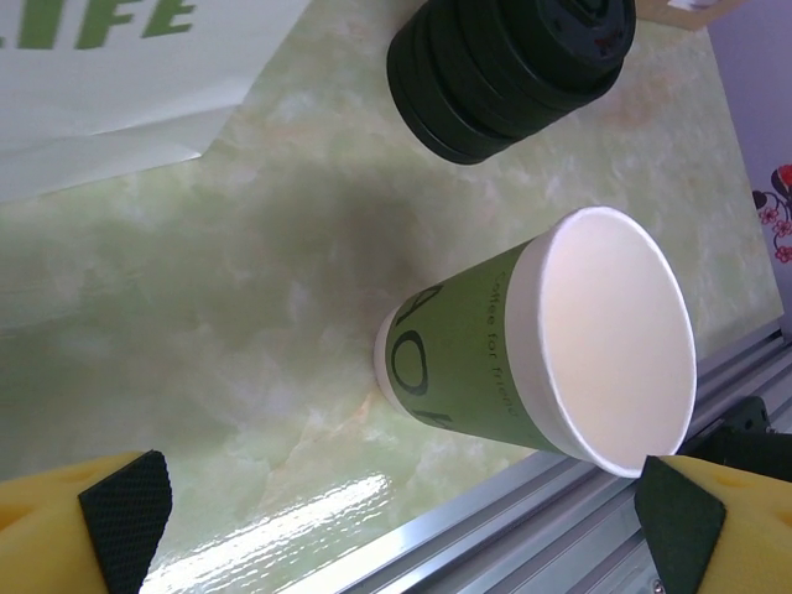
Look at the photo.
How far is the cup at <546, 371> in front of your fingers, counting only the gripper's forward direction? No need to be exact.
around 0.04 m
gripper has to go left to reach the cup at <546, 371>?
nope
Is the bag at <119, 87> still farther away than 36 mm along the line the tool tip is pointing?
yep
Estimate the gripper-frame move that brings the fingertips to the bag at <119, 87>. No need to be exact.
0.07 m left / 0.06 m up / 0.06 m forward
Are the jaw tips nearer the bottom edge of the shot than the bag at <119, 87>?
yep
